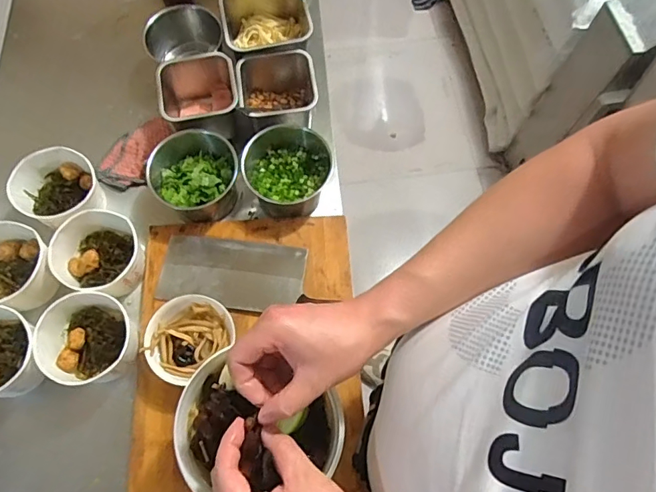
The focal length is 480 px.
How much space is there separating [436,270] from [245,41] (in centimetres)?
60.5

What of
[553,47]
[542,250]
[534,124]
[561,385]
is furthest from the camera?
[534,124]

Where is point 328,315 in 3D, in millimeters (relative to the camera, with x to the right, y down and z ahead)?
(0, 59, 410)

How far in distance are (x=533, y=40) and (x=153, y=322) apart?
1388 millimetres

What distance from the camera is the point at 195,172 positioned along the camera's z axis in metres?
0.729

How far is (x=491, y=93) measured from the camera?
1.824 m

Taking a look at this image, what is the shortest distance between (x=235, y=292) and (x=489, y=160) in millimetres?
1375

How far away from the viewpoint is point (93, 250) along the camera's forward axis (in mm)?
665

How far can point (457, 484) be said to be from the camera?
0.297m

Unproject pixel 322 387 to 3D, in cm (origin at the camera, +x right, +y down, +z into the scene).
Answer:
(-0.5, 11.6, 39.6)

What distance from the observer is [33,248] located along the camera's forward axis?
2.202 feet

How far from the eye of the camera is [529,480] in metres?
0.263

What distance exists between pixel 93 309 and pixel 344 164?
3.924 ft

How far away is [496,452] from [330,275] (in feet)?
1.432

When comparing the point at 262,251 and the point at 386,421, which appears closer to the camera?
the point at 386,421

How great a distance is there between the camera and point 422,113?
1.923 m

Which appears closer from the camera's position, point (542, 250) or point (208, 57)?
point (542, 250)

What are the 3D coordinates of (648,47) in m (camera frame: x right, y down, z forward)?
(0.700, -0.435, 1.093)

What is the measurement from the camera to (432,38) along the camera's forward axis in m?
1.989

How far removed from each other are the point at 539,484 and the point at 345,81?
75.56 inches

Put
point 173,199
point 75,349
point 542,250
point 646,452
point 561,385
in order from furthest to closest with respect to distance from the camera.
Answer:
point 173,199 > point 75,349 > point 542,250 > point 561,385 > point 646,452

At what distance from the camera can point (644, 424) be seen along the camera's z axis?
0.683 ft

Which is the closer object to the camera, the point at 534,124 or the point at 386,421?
the point at 386,421
